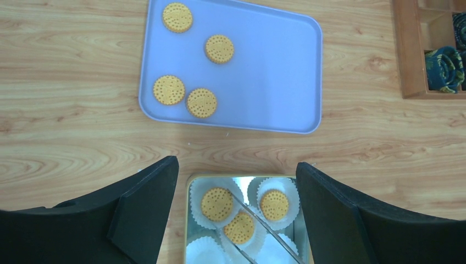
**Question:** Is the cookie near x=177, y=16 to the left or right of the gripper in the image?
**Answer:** left

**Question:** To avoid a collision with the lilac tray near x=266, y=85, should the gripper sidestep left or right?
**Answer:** left

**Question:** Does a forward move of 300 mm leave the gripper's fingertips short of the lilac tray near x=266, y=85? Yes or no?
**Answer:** no

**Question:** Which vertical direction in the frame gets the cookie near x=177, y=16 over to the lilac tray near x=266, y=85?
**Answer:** down

